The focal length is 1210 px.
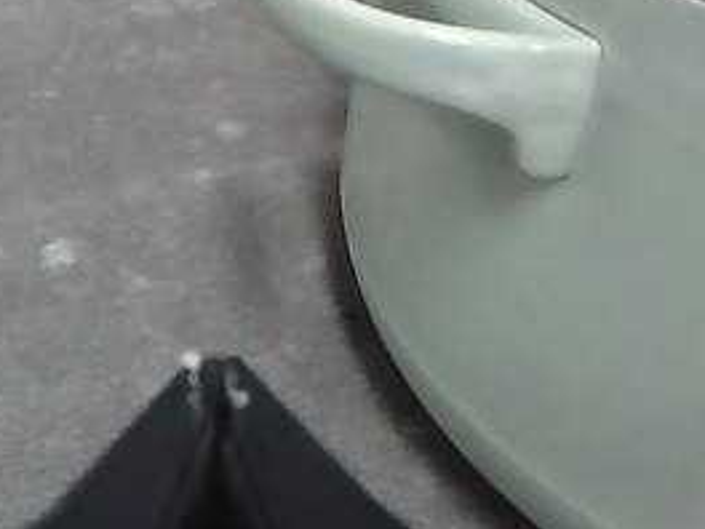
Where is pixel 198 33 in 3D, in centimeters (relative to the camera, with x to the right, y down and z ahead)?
(-5.3, -8.0, 41.4)

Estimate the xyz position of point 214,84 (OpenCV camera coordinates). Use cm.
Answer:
(-4.5, -5.9, 39.1)

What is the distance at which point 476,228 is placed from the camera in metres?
0.21

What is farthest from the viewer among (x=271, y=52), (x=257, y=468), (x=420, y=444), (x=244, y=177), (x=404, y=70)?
(x=271, y=52)

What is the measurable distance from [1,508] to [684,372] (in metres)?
0.14

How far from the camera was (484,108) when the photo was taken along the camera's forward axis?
0.600ft

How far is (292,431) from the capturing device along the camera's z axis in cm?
11.1

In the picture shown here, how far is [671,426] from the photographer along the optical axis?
0.20 meters

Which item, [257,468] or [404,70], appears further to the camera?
[404,70]

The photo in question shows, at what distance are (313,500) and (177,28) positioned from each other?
338mm

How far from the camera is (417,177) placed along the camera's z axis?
23.1 cm

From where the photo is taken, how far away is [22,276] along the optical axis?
31.3 cm

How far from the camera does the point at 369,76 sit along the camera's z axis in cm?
18.4

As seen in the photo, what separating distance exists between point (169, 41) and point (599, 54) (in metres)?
0.25

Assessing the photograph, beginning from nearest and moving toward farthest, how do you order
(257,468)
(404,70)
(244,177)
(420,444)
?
(257,468) → (404,70) → (420,444) → (244,177)

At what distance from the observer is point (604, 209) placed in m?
0.19

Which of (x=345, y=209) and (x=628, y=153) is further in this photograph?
(x=345, y=209)

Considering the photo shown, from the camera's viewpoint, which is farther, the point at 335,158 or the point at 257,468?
the point at 335,158

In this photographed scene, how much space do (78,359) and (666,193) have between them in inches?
6.30

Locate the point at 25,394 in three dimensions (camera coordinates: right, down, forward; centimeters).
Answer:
(-7.7, 3.1, 28.3)

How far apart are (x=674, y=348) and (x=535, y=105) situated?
4.3 cm

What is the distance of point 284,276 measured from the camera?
32.2 cm

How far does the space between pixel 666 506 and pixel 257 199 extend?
16.6 centimetres
